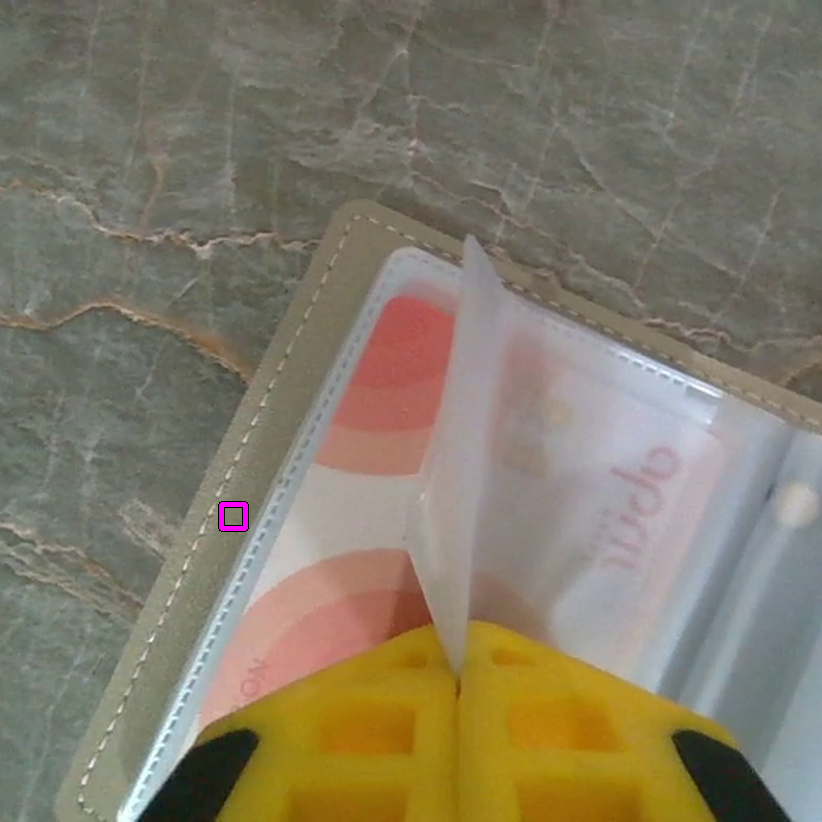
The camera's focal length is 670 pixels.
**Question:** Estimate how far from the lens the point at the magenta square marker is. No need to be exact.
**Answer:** 4 in

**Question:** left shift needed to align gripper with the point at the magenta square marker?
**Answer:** Yes

